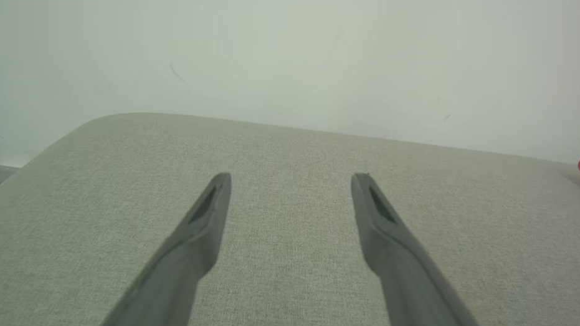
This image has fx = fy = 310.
Q: What depth does the camera see the point at (511, 227) at?
A: 311 millimeters
Q: What depth does the camera see the point at (425, 224) at?
A: 296 millimeters
Q: What depth does the camera see the point at (367, 1) at?
A: 515 millimeters
Q: What depth does the camera see the point at (97, 211) at?
A: 273 millimeters
